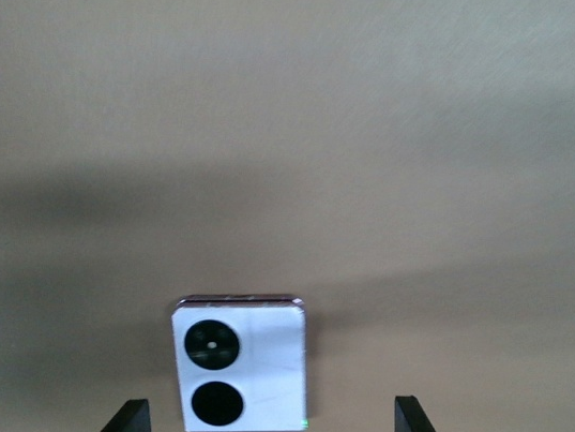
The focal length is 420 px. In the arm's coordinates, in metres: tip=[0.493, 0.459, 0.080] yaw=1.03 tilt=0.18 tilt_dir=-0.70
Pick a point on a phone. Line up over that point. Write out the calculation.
Phone: at (239, 343)
Where the gripper would land: (282, 329)
Error right in the image ≈ -0.023 m
Error up in the image ≈ -0.009 m
Image right, in the arm's axes = (cos(yaw), sin(yaw)) = (cos(1.03), sin(1.03)) = (0.515, 0.857)
Image up, in the arm's axes = (-sin(yaw), cos(yaw)) = (-0.857, 0.515)
Move = error right × image right + error up × image up = -0.023 × (0.515, 0.857) + (-0.009) × (-0.857, 0.515) = (-0.004, -0.024) m
Target = tip + move = (0.493, 0.459) + (-0.004, -0.024) = (0.489, 0.435) m
Length of the move = √((-0.004)² + (-0.024)²) = 0.024 m
Already lined up (within 0.02 m)? 0.024 ≥ 0.02, so no
